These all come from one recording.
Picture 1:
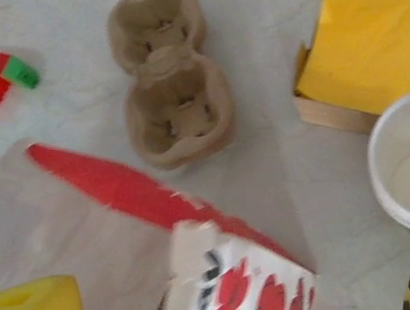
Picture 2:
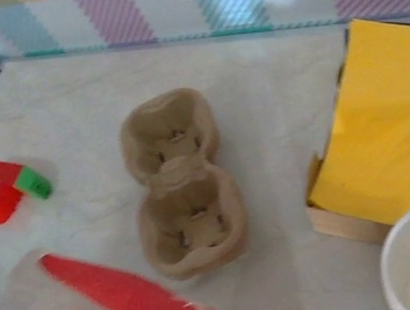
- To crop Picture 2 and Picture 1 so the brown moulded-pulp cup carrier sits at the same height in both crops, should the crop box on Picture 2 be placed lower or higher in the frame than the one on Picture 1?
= lower
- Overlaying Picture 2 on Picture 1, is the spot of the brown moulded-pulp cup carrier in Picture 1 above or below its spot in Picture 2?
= above
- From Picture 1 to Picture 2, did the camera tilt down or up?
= up
